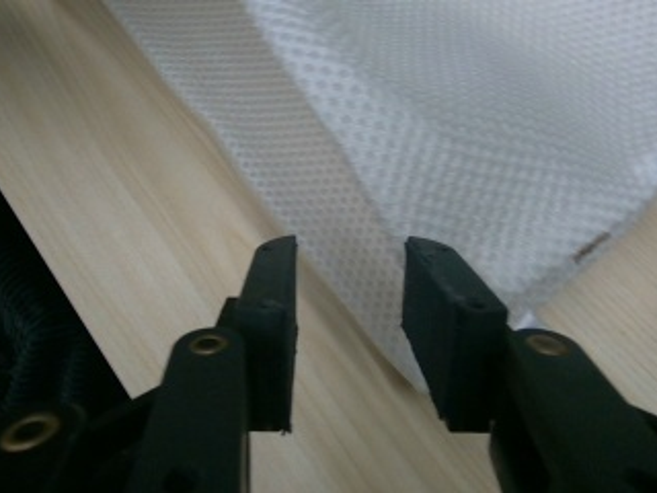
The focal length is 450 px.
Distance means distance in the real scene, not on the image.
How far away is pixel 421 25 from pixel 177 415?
0.18 meters

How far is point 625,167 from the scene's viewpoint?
0.16m

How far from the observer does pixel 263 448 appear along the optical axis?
6.16 inches

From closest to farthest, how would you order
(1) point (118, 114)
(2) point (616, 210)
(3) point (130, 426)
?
(3) point (130, 426)
(2) point (616, 210)
(1) point (118, 114)

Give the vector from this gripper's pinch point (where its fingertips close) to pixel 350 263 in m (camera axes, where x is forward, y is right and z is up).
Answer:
(0.049, 0.003, 0.000)

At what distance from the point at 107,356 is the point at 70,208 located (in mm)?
64

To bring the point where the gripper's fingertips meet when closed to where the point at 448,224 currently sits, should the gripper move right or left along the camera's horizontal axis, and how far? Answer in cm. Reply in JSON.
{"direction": "right", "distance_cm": 3.5}

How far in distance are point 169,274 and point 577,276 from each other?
15.0 centimetres

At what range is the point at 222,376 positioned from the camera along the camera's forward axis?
6.3 cm

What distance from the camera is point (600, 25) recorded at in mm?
177

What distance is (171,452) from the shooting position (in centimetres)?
5.0

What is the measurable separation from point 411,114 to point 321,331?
8.3 centimetres

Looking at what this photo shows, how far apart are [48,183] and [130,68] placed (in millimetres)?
61

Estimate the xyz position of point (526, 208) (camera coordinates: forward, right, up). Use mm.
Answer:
(152, 66, 13)

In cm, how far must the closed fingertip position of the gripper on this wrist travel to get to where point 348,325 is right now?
5.5

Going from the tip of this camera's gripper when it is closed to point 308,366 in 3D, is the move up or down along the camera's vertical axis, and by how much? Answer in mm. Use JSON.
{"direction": "down", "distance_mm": 37}

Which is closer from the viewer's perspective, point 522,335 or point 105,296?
point 522,335

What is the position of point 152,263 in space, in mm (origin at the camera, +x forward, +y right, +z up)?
(174, -69, -7)

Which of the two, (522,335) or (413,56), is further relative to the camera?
(413,56)

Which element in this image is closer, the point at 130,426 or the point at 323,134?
the point at 130,426

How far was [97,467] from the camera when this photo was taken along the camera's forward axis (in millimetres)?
60

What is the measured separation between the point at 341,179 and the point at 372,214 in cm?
1.9

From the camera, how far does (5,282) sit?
18.2 cm

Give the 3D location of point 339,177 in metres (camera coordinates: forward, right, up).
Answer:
(0.161, 0.004, 0.025)

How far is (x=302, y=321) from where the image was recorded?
0.538 ft

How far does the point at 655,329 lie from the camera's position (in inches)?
6.05

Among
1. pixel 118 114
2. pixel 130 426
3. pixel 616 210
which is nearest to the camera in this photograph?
pixel 130 426
